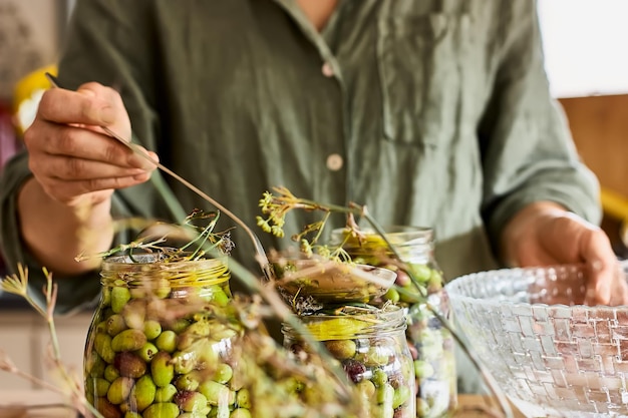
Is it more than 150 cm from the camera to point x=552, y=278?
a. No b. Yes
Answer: a
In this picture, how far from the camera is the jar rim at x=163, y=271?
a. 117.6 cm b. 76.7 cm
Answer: b
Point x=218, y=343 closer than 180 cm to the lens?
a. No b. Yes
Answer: b
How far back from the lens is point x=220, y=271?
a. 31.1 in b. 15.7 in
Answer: a
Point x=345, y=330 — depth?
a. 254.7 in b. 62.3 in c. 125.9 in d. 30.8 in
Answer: d
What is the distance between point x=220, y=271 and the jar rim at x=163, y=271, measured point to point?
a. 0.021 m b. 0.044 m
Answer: b
